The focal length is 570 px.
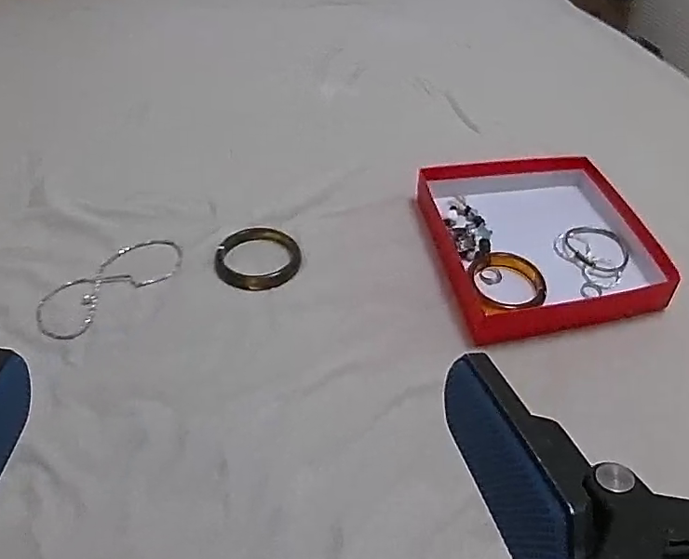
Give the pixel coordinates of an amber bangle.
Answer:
(509, 280)

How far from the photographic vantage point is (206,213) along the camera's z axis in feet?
1.802

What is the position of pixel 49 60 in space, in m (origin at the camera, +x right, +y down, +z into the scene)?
(-0.498, -0.369, 0.831)

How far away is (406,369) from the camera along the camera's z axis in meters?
0.428

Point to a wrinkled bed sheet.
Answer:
(225, 497)

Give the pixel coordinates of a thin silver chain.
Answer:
[107,275]

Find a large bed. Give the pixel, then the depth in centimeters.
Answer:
[225,143], 64.5 centimeters

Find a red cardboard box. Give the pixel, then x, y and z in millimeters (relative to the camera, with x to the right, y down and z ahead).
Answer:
(570, 317), at (185, 35, 443)

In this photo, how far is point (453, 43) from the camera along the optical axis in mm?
933

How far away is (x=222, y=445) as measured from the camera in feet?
1.212

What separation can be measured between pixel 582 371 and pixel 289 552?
0.852ft

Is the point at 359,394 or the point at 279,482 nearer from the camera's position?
the point at 279,482

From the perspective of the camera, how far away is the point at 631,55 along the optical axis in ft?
3.222

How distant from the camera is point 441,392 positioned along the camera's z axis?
41.4cm

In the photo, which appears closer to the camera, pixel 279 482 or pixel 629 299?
pixel 279 482

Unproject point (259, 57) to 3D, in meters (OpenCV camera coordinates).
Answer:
(-0.128, -0.348, 0.844)

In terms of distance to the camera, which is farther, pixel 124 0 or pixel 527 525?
pixel 124 0

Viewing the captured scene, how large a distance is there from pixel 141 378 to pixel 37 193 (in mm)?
291

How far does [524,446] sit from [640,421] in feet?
1.220

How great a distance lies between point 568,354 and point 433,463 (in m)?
0.151

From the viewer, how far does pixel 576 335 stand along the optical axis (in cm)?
45.4

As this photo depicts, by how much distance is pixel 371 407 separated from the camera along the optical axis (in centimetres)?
40.1
